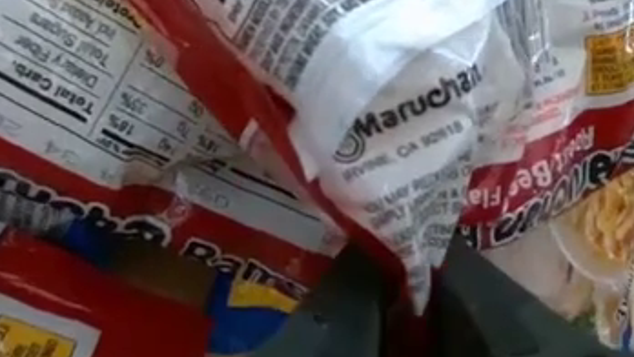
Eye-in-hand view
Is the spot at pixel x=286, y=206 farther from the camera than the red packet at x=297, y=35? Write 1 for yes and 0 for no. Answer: 1
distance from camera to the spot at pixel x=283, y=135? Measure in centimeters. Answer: 8.9 cm
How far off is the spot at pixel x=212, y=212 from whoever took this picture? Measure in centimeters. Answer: 12.1 cm
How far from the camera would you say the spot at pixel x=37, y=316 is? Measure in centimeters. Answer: 11.5 cm
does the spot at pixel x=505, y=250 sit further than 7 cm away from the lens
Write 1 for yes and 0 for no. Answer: 1
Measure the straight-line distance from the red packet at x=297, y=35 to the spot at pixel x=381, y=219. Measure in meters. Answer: 0.028 m
